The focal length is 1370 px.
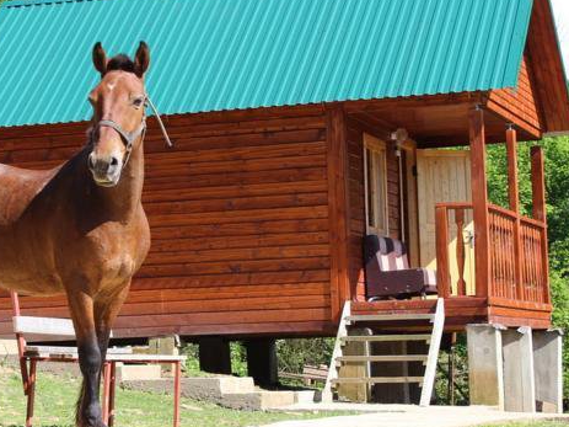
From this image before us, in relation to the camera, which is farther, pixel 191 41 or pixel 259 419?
pixel 191 41

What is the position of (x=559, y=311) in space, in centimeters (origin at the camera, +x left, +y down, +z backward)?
(-693, 248, -3500)

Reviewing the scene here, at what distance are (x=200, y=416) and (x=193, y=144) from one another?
5.56 meters

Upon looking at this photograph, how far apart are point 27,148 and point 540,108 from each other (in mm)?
7867

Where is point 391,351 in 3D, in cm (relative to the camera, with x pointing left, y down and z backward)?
(-162, 209, -2098)

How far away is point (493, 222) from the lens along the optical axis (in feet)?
57.4

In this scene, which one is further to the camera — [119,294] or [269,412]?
[269,412]

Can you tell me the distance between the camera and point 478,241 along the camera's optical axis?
56.1 ft

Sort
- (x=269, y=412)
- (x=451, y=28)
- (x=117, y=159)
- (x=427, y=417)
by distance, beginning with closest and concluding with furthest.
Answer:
(x=117, y=159) → (x=427, y=417) → (x=269, y=412) → (x=451, y=28)

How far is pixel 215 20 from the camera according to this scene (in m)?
19.9

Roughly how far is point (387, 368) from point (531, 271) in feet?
8.15

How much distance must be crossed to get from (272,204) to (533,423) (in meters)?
6.17

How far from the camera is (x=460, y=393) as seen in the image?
3613 cm

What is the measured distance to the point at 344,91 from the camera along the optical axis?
17645 millimetres

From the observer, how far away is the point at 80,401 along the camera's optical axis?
26.4 feet

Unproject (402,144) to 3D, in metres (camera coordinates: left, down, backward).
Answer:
(-1.78, -1.04, -20.84)

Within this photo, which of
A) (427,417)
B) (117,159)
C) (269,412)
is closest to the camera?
(117,159)

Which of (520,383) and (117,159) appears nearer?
(117,159)

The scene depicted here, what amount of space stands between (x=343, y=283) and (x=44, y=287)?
363 inches

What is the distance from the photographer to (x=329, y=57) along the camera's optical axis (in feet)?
60.4

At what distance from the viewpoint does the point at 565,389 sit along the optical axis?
119 ft

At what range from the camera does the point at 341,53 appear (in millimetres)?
18408

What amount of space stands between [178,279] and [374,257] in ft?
8.79
